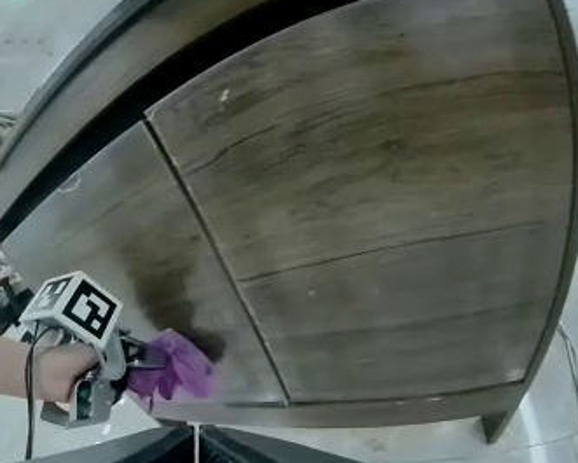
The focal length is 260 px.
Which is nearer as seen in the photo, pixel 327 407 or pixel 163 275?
pixel 163 275

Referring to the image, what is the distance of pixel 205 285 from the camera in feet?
0.964

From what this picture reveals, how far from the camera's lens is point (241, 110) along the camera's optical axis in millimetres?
218

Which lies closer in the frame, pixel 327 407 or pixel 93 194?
pixel 93 194

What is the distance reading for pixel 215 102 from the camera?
21.5cm

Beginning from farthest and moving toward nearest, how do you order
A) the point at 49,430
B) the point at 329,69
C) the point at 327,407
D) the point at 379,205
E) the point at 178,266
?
the point at 49,430 → the point at 327,407 → the point at 178,266 → the point at 379,205 → the point at 329,69

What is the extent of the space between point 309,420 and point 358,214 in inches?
14.12

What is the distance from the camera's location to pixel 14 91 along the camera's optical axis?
2.330 m

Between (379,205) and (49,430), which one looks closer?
(379,205)

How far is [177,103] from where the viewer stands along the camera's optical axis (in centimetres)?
21.5

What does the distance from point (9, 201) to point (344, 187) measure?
1.401 feet

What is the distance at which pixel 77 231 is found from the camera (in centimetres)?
26.8

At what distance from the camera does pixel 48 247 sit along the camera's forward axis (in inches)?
10.99

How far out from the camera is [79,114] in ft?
0.683

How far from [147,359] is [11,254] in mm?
321

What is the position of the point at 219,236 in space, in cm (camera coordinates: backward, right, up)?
(-26.7, -7.0, -0.4)

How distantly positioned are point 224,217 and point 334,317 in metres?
0.164

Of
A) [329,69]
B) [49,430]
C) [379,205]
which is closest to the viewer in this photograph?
[329,69]

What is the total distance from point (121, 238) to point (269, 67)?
9.22 inches

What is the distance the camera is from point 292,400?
0.379 metres

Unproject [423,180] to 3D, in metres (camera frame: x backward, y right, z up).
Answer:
(-0.233, 0.113, 0.044)

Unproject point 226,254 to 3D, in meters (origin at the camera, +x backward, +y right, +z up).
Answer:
(-0.276, -0.065, -0.023)

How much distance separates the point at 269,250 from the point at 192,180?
101 millimetres
